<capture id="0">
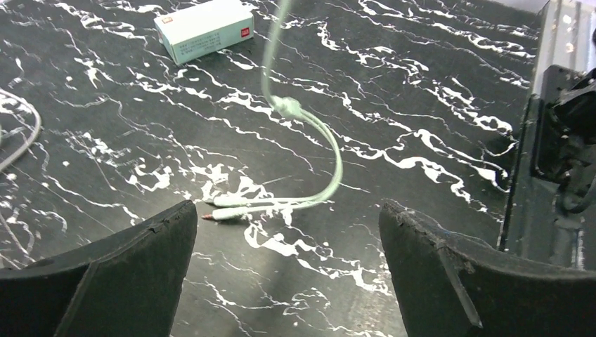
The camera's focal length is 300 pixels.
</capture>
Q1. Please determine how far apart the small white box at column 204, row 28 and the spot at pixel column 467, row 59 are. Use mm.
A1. 359 millimetres.

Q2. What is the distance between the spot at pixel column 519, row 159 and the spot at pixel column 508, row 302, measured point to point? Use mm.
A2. 356 millimetres.

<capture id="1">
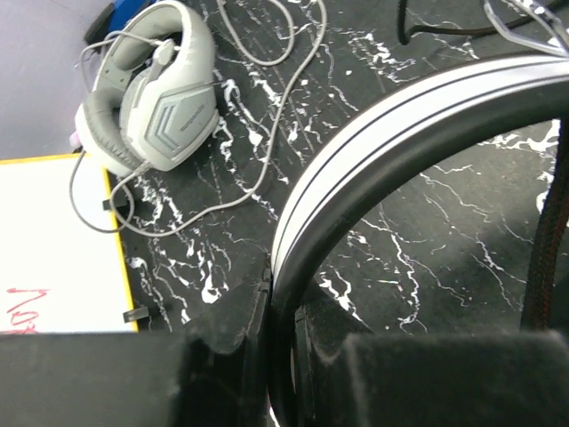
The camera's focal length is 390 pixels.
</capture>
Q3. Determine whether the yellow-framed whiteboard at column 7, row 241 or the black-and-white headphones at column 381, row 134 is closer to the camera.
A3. The black-and-white headphones.

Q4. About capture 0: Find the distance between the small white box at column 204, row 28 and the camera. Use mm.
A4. 374 millimetres.

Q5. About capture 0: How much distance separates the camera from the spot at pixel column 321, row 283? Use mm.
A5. 262 millimetres.

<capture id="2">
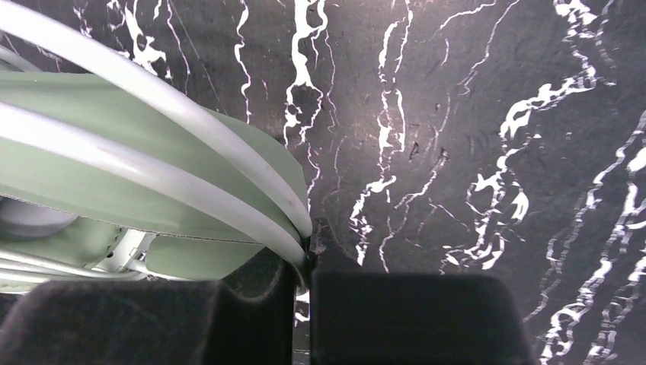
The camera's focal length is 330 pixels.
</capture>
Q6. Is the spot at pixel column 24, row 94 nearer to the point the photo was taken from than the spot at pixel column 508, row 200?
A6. Yes.

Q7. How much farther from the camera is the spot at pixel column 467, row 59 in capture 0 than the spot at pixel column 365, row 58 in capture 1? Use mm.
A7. 57 millimetres.

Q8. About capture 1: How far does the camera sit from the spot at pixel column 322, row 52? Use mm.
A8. 391 millimetres.

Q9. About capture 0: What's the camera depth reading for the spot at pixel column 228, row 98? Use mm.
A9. 361 millimetres.

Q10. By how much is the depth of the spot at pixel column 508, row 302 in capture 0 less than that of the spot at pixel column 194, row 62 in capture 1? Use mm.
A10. 342 millimetres.

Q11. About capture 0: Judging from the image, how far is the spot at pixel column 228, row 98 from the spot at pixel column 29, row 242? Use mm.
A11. 236 millimetres.

